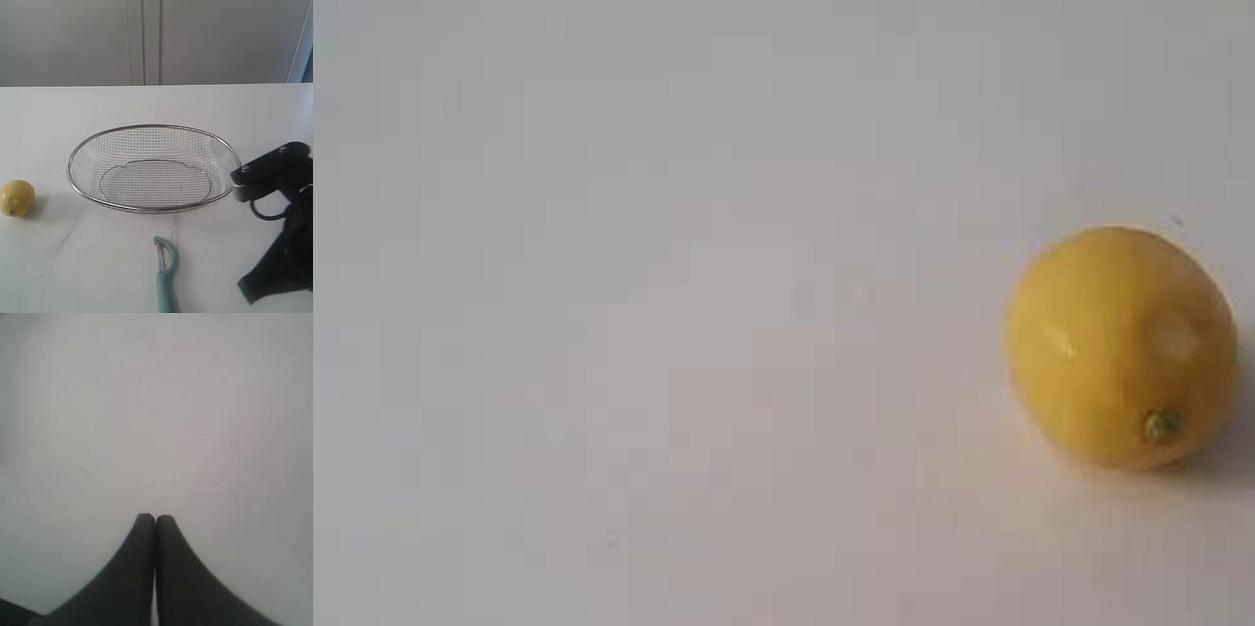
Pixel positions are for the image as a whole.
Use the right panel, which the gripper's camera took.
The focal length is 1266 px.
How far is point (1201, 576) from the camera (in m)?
0.290
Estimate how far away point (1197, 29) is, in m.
0.491
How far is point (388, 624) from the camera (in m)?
0.308
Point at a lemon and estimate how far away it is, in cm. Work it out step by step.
Pixel: (1126, 347)
Endpoints: (1124, 227), (1124, 473)
Apparent size = 473 − 227 = 246 px
Physical size ≈ 5.9 cm
Depth = focal length × physical size ÷ apparent size = 1266 × 5.9 ÷ 246 = 30.4 cm
